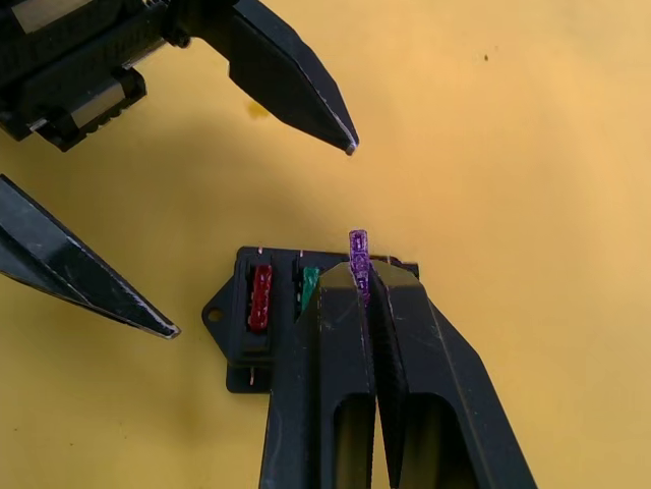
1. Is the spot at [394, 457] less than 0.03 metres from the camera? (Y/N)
N.
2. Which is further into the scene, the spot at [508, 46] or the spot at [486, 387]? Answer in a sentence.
Depth comparison of the spot at [508, 46] and the spot at [486, 387]: the farther is the spot at [508, 46].
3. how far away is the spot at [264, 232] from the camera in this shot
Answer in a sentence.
The spot at [264, 232] appears at a camera distance of 0.160 metres.
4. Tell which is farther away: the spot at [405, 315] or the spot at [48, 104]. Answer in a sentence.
Looking at the spot at [405, 315] and the spot at [48, 104], the one further back is the spot at [48, 104].
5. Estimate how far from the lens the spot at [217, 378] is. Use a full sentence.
The distance between the camera and the spot at [217, 378] comes out to 0.138 metres.
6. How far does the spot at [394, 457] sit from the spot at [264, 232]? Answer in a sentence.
In the real scene, the spot at [264, 232] and the spot at [394, 457] are separated by 0.108 metres, point to point.
